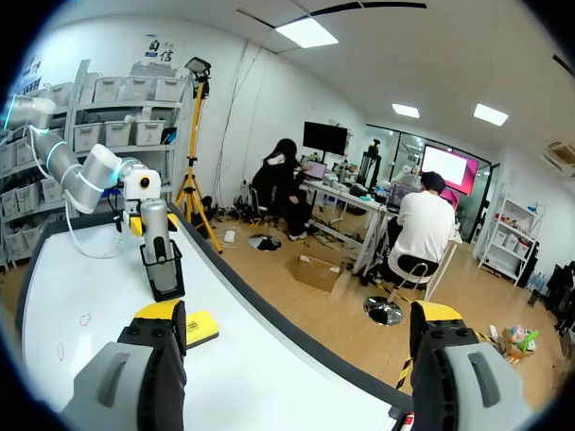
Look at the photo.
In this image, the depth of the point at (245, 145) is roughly 285.0 cm.
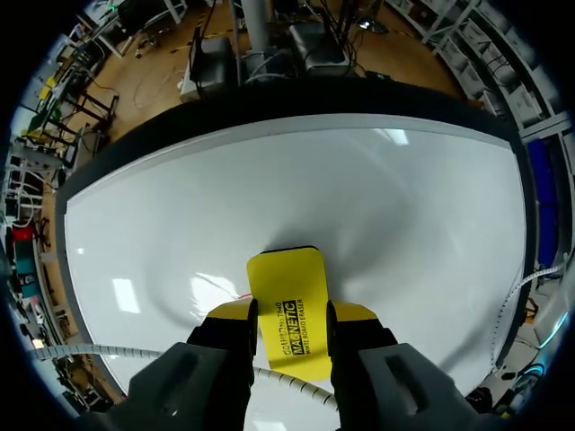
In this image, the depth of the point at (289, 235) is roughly 14.8 cm.
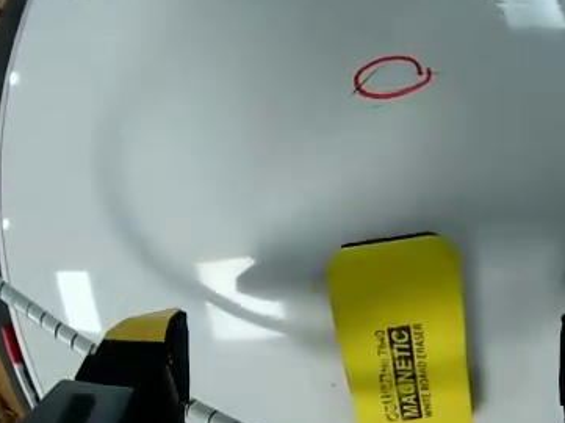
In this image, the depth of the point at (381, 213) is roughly 13.8 cm.
